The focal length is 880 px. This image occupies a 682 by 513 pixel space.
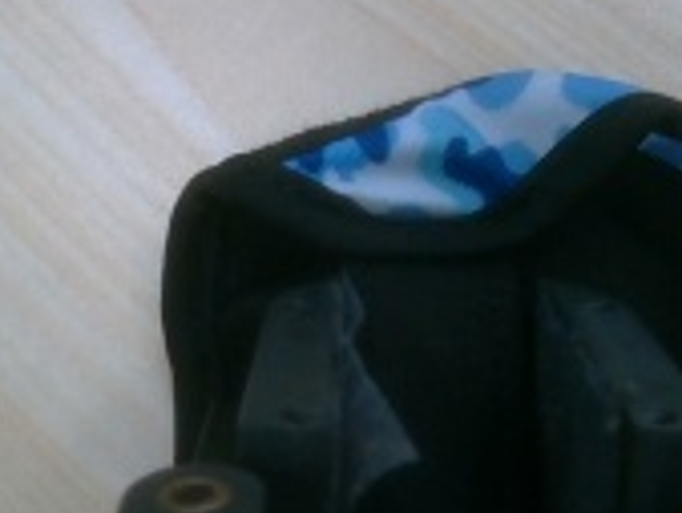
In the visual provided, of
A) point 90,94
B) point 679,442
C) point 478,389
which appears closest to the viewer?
point 679,442

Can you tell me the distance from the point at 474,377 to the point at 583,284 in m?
0.016

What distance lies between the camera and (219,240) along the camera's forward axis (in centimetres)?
10.0

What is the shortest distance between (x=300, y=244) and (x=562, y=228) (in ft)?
0.097

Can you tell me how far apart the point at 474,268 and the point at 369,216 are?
0.013 metres

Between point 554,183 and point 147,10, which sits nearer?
point 554,183

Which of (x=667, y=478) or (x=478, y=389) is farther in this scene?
(x=478, y=389)

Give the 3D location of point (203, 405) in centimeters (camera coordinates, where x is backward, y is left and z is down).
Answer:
(-10.2, 1.6, 1.8)

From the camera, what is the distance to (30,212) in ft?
0.415

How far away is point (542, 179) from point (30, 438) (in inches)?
2.90

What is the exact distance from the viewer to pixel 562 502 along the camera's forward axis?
8.4cm

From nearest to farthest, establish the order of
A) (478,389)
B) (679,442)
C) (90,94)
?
(679,442) → (478,389) → (90,94)

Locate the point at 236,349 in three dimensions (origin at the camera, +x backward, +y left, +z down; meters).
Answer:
(-0.098, 0.012, 0.010)

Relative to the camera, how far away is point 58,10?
0.452 ft

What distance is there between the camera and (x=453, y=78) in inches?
5.23

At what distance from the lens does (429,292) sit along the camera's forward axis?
9.6 centimetres

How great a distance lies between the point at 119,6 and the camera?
0.452 feet

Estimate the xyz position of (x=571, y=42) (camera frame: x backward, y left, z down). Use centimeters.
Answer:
(-13.5, -3.5, -3.3)

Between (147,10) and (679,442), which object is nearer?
(679,442)

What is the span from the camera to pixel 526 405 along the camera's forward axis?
93 millimetres

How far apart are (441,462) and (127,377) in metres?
0.048

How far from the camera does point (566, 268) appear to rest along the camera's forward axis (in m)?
0.098
